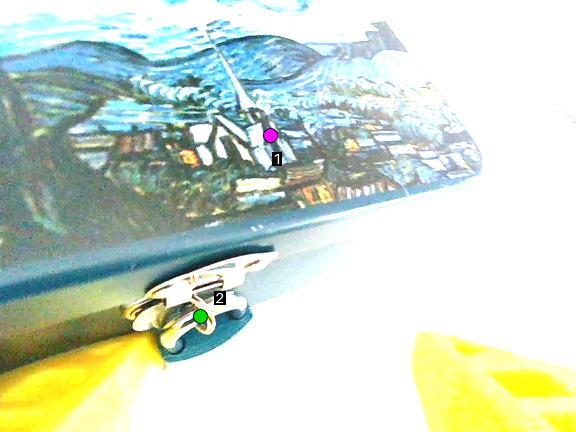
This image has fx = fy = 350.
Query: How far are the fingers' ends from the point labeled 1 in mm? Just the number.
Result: 56
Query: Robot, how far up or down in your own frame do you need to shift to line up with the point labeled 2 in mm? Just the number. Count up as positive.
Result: 14
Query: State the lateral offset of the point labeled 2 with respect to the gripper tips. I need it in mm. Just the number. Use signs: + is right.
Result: -21
